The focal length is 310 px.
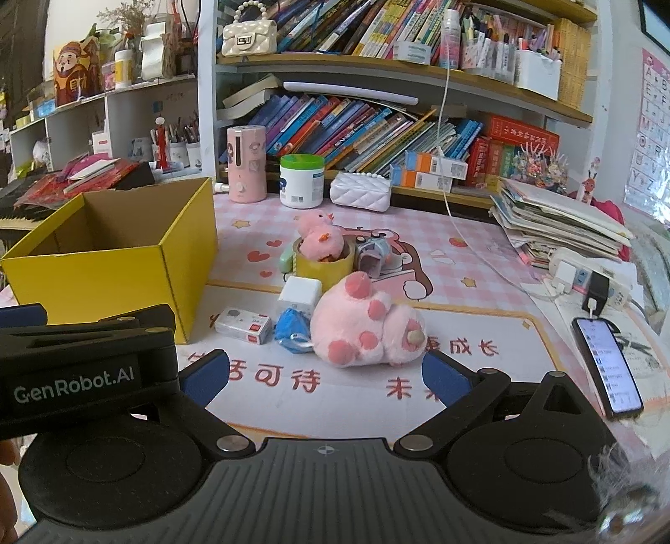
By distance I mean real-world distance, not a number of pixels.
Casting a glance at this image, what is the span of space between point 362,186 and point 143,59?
59.9 centimetres

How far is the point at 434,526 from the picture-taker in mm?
34

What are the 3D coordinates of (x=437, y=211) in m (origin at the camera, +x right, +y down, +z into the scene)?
(0.274, -0.160, 0.705)

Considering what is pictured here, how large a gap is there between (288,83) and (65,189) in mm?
629

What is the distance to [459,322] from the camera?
1.170 ft

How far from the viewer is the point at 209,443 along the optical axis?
2.18 inches

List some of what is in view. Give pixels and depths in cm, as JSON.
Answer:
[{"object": "white cube charger", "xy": [300, 295], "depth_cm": 34.5}, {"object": "pale pink plush paw", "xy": [360, 324], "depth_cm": 26.0}, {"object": "tabletop", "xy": [482, 268], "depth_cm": 46.9}, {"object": "crinkled blue wrapper", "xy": [293, 329], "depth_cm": 30.0}]

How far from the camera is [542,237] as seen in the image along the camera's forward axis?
1.543 feet

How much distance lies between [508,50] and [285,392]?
0.742 meters

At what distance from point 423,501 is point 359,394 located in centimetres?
24.0

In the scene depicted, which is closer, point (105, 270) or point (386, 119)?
point (105, 270)

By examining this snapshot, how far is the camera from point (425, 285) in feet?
1.384

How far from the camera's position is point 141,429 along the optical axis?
5.5cm

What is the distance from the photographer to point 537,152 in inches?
23.44

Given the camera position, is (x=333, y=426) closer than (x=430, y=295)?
Yes

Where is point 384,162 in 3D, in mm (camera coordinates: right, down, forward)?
(145, -276, 705)

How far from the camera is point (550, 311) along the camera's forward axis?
376 mm

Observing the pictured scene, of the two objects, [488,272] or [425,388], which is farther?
[488,272]
